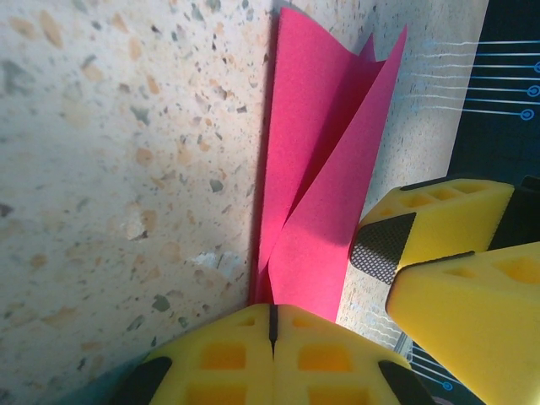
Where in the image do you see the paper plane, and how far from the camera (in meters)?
(321,194), 0.105 meters

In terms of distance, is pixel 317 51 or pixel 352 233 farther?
pixel 352 233

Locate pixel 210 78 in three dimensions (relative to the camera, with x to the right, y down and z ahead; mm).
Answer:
(-11, -24, 63)

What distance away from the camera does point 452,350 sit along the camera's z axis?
3.11 inches

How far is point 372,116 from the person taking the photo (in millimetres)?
120

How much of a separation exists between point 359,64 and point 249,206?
0.07 meters

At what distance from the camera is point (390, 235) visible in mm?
115

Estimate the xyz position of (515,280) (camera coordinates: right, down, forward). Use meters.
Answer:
(0.057, 0.018, 0.075)

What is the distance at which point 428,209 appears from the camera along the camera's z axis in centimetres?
11.5

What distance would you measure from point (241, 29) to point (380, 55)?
94 millimetres

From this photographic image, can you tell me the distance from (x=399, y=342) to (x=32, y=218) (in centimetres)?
55.9

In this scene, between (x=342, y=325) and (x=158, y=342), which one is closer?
(x=158, y=342)

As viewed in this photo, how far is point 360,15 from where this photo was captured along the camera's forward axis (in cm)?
11.4

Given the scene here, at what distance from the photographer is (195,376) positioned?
57 millimetres

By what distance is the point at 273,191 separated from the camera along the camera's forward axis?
0.286ft

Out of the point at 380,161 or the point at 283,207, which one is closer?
the point at 283,207

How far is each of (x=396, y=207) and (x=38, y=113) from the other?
0.11 meters

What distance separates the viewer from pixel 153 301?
2.49 inches
